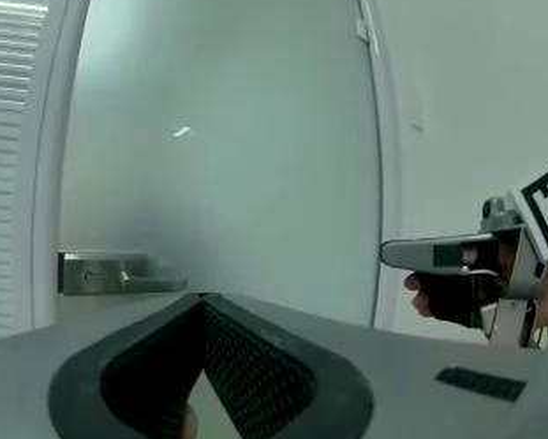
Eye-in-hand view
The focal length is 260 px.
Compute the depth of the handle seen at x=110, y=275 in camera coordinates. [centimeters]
Somewhere near 37.3 cm.

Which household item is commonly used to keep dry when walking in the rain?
An umbrella

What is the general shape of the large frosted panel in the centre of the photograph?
Tall and rectangular

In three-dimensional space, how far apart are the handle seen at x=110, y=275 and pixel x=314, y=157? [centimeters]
Somewhere around 49.6 cm.

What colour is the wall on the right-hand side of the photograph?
White

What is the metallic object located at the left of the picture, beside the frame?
It is a door handle.

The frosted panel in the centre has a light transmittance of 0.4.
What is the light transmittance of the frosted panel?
0.4

